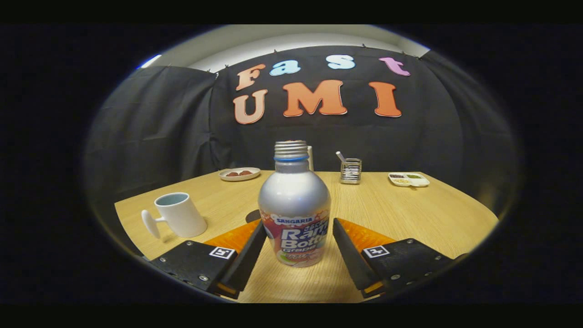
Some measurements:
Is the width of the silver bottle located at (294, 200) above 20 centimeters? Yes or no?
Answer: No.
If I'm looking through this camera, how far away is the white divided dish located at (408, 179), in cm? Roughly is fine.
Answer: Around 49 centimeters.
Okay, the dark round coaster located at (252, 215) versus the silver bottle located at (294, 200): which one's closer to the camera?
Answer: The silver bottle.
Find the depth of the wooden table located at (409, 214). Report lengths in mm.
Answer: Around 261 millimeters.
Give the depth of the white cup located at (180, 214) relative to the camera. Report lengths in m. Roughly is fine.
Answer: Around 0.20 meters.
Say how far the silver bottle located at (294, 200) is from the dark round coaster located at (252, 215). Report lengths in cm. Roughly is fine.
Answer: Around 25 centimeters.
